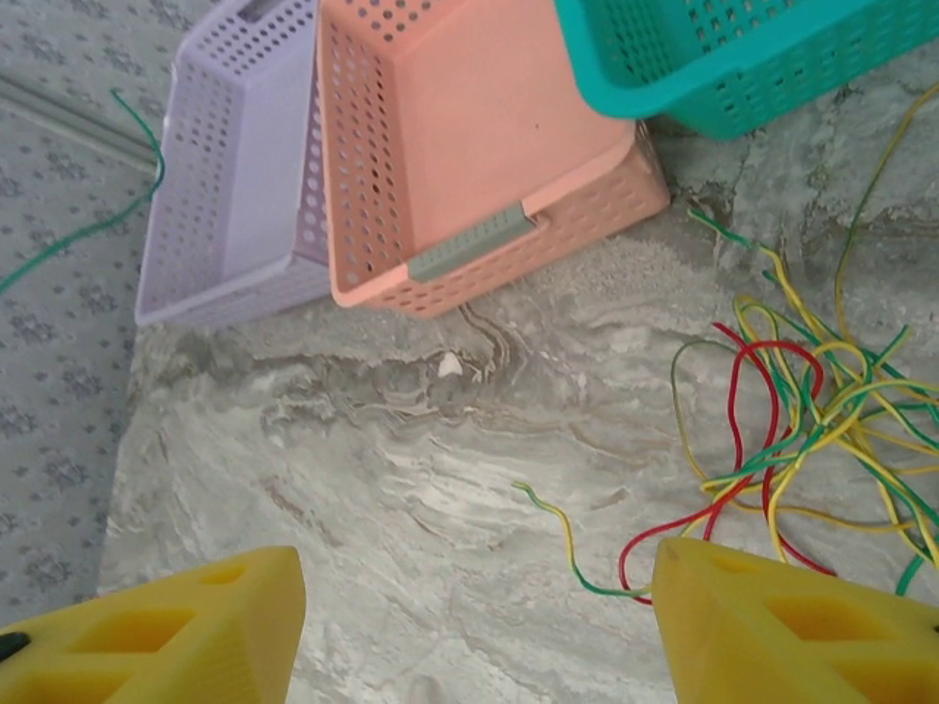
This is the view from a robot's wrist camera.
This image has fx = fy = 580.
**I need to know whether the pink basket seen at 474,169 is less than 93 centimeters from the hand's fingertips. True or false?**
true

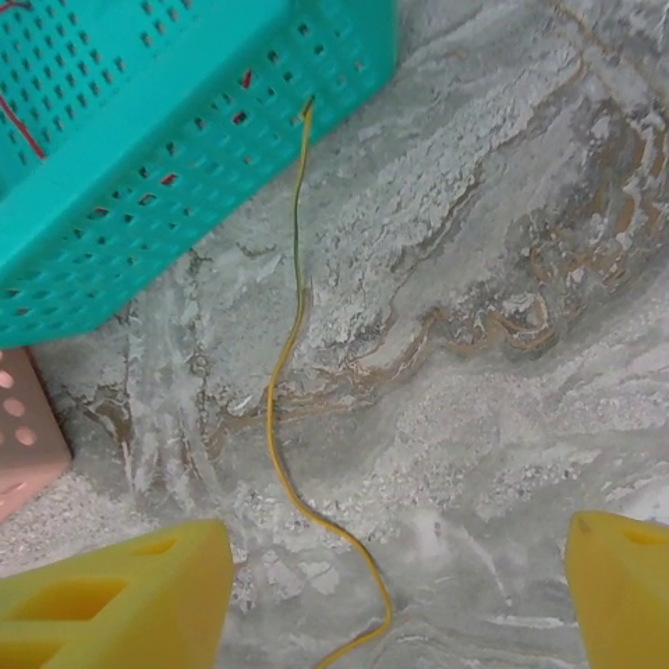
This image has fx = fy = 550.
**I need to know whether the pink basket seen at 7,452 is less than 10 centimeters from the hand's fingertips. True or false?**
false

